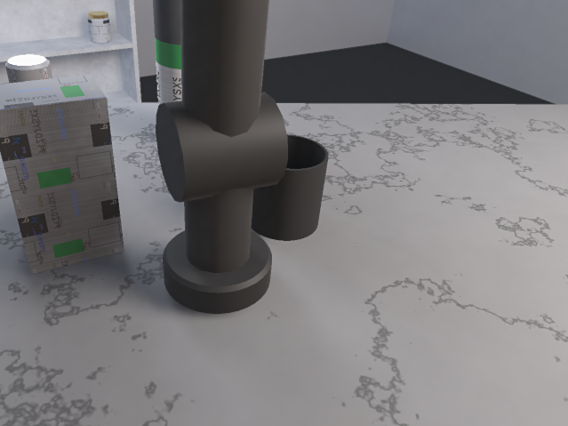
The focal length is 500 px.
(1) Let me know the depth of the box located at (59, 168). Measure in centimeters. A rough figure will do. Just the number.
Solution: 45
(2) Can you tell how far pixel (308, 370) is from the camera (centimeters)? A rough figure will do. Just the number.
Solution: 43
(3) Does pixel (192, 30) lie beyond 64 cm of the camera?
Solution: no
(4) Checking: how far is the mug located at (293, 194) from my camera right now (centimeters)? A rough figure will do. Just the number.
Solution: 55
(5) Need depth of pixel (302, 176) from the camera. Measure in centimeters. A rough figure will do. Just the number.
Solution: 54
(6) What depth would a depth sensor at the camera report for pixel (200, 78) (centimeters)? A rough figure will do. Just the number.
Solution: 37
